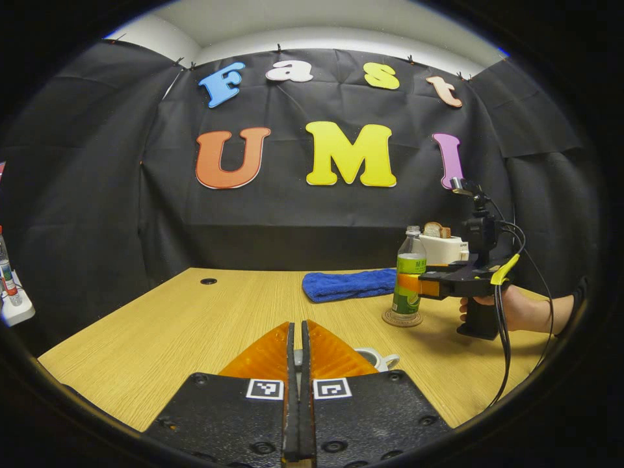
Question: how far away is the white teapot @ (376, 357) from the camera in this shot
No need to be exact.
Answer: 177 mm

Question: What's the range from the camera to the bottle @ (409, 261)? No need to be exact.
Answer: 333 mm

Question: depth from camera for the wooden table @ (191, 325)
No need to be exact.
Answer: 303 mm

Question: Is the coaster @ (401, 318) nearer to the point the photo was taken from than the blue cloth @ (344, 285)? Yes or no?
Answer: yes

Question: Under 200 mm from the camera, the surface at (275, 303)? Yes or no?
Answer: no

